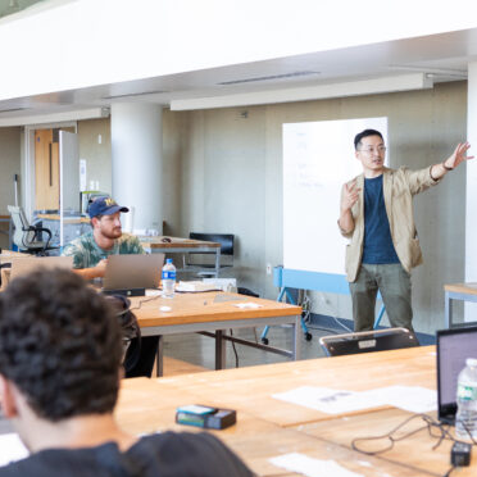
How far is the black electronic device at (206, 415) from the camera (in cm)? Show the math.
Edges: (175, 412), (236, 422)
True size ≈ 17.2 cm
Apparent size = √((236 - 175)² + (422 - 412)²) = 62 px
Focal length ≈ 870 px
Depth = focal length × true size / apparent size = 870 × 17.2 / 62 = 241.4 cm
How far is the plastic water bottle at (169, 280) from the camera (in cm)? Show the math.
Edges: (169, 258), (168, 297)
True size ≈ 23.3 cm
Apparent size = √((169 - 168)² + (297 - 258)²) = 39 px
Depth = focal length × true size / apparent size = 870 × 23.3 / 39 = 519.8 cm
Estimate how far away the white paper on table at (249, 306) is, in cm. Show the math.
Edges: (234, 305), (260, 305)
True size ≈ 14.7 cm
Apparent size = 260 - 234 = 26 px
Depth = focal length × true size / apparent size = 870 × 14.7 / 26 = 491.9 cm
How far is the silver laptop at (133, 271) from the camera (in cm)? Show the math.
Edges: (103, 276), (161, 276)
True size ≈ 34.4 cm
Apparent size = 161 - 103 = 58 px
Depth = focal length × true size / apparent size = 870 × 34.4 / 58 = 516.0 cm
